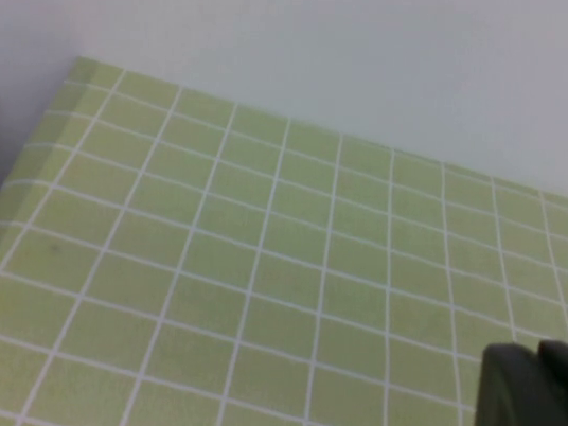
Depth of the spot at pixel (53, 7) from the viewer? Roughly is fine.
around 623 millimetres
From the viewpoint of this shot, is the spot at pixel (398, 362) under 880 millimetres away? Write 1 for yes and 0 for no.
1
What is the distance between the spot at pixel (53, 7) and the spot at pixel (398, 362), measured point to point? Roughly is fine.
around 456 millimetres
